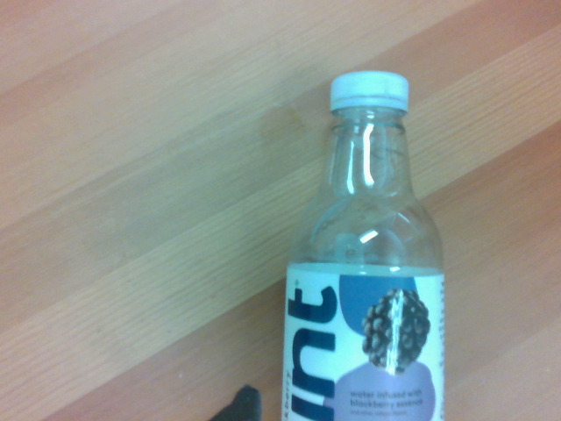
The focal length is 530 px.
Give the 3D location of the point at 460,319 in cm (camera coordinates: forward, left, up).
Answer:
(26.1, -8.7, -5.6)

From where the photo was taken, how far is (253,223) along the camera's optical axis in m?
0.26

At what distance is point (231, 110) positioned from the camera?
26.5cm

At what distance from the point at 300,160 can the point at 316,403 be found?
11.6 cm

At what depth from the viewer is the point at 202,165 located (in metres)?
0.27

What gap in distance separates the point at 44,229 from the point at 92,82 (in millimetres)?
75

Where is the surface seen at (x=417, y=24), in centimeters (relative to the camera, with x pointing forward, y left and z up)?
(27.0, -6.8, 9.1)

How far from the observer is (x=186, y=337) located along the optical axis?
25.9cm

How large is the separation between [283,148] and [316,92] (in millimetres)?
33

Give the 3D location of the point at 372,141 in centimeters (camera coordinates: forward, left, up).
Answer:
(22.6, -3.8, 2.7)

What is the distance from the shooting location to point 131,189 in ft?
0.86

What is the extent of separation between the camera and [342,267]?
20.3cm

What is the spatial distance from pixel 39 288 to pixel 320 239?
0.14 m

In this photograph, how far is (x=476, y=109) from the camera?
268mm

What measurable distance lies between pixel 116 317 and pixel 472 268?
17.5 centimetres

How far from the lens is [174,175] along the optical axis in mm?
265

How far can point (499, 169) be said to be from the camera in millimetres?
267

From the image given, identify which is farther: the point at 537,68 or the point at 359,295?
the point at 537,68

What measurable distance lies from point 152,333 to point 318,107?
0.452ft
